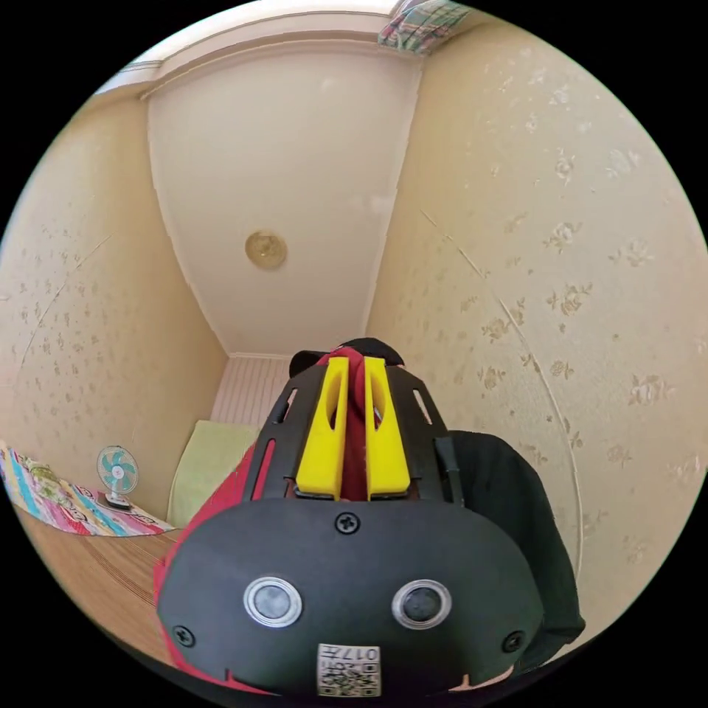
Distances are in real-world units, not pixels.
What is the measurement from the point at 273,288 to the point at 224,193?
1528 mm

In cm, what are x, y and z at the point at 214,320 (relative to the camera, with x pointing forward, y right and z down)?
(312.1, -254.8, -70.2)

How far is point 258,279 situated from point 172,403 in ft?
7.08

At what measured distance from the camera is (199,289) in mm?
2625

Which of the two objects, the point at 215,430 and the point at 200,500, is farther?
the point at 215,430

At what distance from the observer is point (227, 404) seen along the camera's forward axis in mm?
3177

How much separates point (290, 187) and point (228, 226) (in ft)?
3.79

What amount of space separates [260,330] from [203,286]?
48.73 inches

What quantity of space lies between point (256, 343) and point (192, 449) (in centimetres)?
217.2

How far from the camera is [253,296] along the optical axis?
9.476 feet

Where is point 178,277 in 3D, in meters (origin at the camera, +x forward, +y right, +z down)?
(2.249, -2.668, -1.226)

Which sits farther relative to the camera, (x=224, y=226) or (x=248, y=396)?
(x=248, y=396)

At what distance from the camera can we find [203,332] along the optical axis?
2915 millimetres

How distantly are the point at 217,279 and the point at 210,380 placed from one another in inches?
67.07

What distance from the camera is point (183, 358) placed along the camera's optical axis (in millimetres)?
2434

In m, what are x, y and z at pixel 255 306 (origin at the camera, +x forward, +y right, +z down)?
(3.040, -1.651, -0.863)

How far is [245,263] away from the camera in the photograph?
2.47m

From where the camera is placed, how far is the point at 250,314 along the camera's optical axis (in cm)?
314.5

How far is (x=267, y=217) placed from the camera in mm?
2043

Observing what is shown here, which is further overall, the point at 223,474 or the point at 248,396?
the point at 248,396

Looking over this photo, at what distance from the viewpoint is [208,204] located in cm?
173.6
